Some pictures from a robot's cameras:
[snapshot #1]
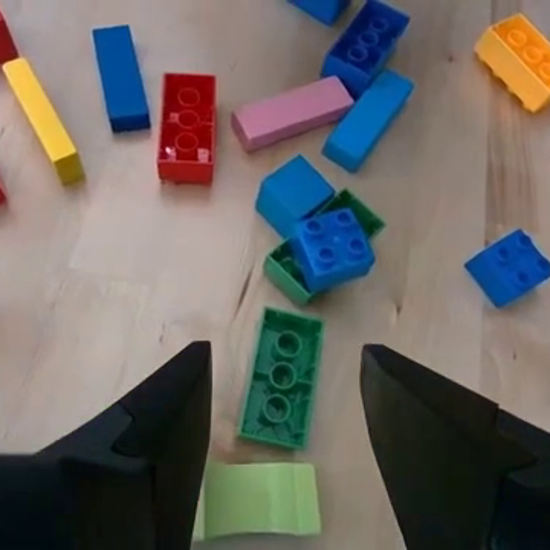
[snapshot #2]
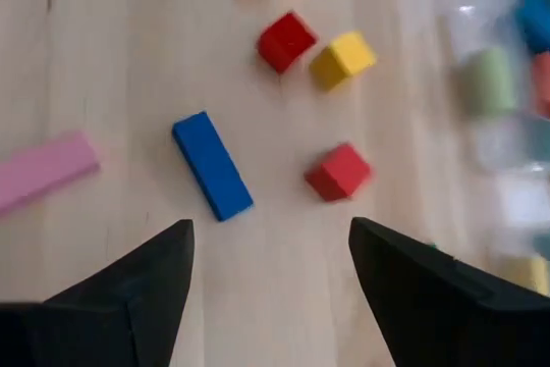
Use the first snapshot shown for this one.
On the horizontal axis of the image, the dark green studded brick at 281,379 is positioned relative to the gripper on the right.
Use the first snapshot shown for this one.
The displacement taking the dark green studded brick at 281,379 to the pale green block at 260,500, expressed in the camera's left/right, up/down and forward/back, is 12 mm left, 52 mm down and 17 mm back.
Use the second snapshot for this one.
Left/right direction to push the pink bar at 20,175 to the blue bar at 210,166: right.
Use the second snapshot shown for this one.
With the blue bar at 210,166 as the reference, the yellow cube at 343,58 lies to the right in the picture.
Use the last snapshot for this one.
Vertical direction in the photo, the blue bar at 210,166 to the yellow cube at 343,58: up.
